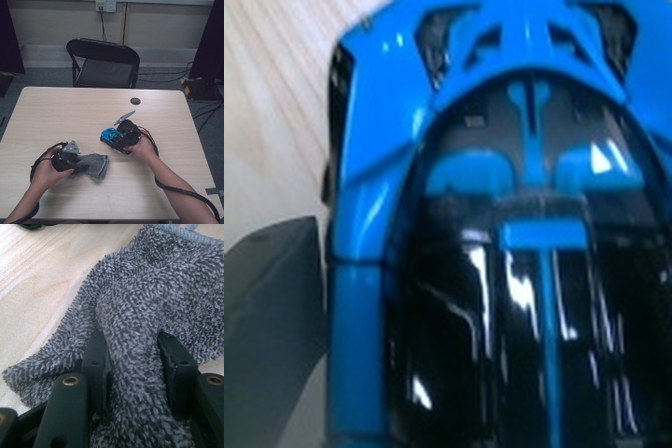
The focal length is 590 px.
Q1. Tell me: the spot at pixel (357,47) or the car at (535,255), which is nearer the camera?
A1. The car at (535,255) sits closer.

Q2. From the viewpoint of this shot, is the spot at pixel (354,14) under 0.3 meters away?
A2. yes

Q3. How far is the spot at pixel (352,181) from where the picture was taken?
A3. Approximately 0.087 meters.

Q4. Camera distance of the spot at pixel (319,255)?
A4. The depth is 0.088 meters.

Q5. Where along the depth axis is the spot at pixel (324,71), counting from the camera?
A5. 0.128 meters.

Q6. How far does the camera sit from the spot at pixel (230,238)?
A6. Depth: 0.119 meters.

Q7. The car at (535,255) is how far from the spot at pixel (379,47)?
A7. roughly 0.051 meters

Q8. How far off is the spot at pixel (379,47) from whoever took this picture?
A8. Depth: 0.100 meters.

